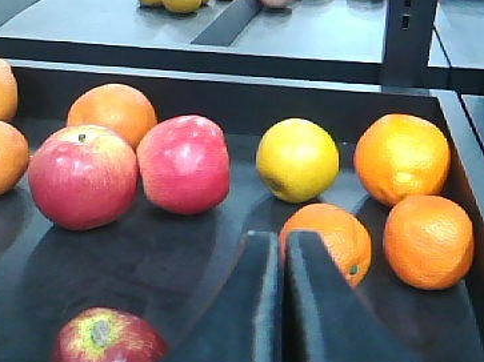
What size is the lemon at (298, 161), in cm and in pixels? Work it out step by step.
Actual span ~ 8.0 cm
Opposite edges: (275, 126), (320, 193)
Span in pixels = sqrt((320 - 275)**2 + (193 - 126)**2) = 81 px
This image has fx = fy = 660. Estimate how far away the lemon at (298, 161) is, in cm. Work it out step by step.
Distance from the camera = focal length * actual span / span in pixels = 660 * 8.0 / 81 = 65.2 cm
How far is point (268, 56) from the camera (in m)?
0.885
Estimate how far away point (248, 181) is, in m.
0.711
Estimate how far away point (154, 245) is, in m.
0.594
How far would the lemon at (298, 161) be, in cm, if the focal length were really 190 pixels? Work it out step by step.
Distance from the camera = focal length * actual span / span in pixels = 190 * 8.0 / 81 = 18.8 cm
